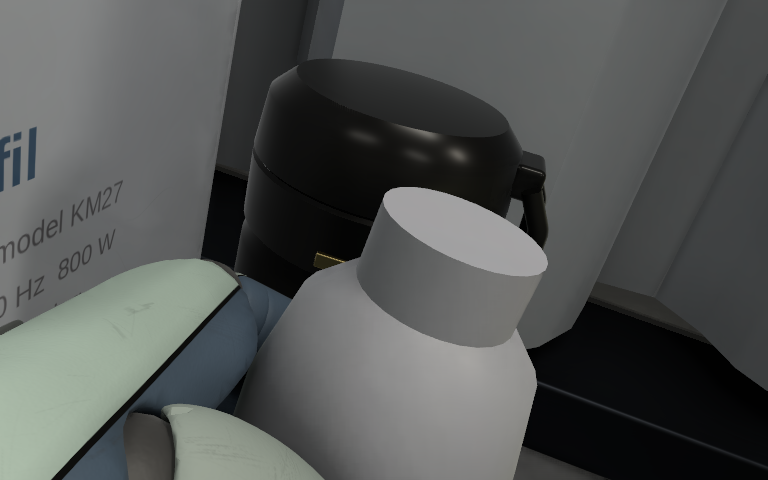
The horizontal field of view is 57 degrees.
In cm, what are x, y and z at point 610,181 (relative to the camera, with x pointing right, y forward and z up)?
(11.1, 34.4, 2.9)

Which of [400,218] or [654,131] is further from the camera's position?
[654,131]

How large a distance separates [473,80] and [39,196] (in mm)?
182

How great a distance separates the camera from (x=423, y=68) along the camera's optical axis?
0.32m

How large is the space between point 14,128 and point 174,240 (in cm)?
13.2

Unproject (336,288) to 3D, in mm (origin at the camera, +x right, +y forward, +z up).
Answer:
(-7, 104, -7)

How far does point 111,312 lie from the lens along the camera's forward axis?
90 millimetres

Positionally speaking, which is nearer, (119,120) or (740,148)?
(119,120)

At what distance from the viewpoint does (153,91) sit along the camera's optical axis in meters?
0.26

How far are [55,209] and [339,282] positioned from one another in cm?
16.0

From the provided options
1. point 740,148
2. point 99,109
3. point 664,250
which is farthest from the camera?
point 664,250

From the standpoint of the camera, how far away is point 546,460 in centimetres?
40.4

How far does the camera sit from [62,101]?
21.3 centimetres

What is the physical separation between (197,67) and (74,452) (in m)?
0.24

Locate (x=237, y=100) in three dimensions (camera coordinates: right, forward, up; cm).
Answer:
(-10.1, 48.2, 9.6)

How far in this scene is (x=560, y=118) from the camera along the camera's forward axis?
0.31 m

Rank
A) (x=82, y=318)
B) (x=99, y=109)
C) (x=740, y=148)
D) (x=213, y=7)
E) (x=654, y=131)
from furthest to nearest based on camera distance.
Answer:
(x=740, y=148)
(x=654, y=131)
(x=213, y=7)
(x=99, y=109)
(x=82, y=318)

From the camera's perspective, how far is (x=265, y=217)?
18.4cm

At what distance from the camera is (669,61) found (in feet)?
1.06

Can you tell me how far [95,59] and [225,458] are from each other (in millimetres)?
181

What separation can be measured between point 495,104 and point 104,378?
10.15 inches

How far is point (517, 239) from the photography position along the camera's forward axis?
107 mm

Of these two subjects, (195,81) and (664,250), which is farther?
(664,250)
